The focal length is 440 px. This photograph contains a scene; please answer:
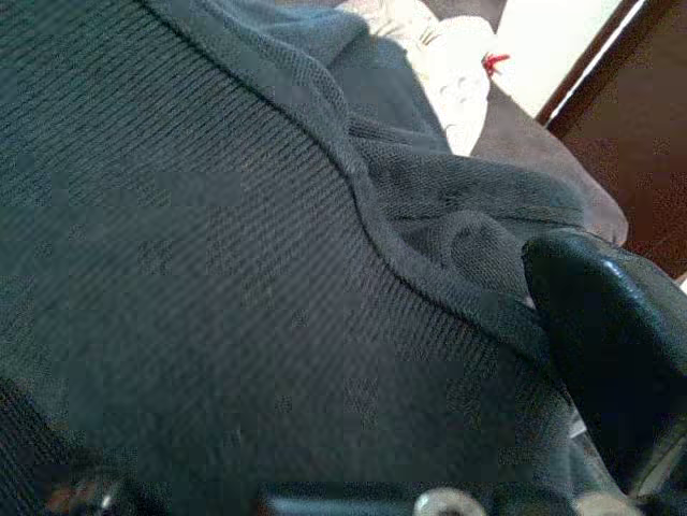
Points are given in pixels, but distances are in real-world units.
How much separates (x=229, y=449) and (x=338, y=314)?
26 millimetres

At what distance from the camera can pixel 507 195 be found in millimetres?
119

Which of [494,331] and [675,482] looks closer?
[675,482]

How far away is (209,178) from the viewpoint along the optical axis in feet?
0.231

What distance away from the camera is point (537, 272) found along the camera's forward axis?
0.279 ft

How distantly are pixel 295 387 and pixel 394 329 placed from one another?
21 millimetres

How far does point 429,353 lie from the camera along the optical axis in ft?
0.256

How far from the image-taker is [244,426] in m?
0.063

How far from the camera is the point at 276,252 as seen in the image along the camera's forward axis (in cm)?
7.0

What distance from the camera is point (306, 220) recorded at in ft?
0.243

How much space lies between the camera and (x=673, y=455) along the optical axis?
61mm

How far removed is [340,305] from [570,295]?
42mm

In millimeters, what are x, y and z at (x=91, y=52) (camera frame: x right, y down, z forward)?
(-41, -33, 70)

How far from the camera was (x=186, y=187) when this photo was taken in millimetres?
69

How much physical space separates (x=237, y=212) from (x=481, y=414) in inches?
2.18

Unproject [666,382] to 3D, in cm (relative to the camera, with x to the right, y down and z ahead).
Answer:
(4.5, 1.8, 6.0)

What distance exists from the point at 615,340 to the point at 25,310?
0.091 metres

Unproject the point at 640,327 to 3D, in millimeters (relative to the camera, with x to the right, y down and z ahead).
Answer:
(44, 11, 64)
